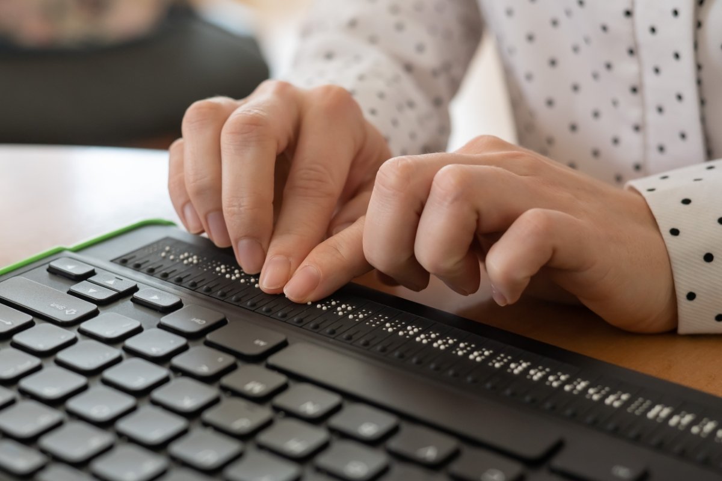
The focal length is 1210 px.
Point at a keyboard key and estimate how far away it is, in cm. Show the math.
Location: (426, 401)
Endpoints: (277, 353), (556, 444)
Apparent size = sqrt((556 - 277)**2 + (444 - 353)**2) = 293 px
True size ~ 8.5 cm
Distance from the camera = focal length * true size / apparent size = 1210 * 8.5 / 293 = 35.1 cm
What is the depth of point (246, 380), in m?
0.356
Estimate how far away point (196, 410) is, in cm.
34.3
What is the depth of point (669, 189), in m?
0.438
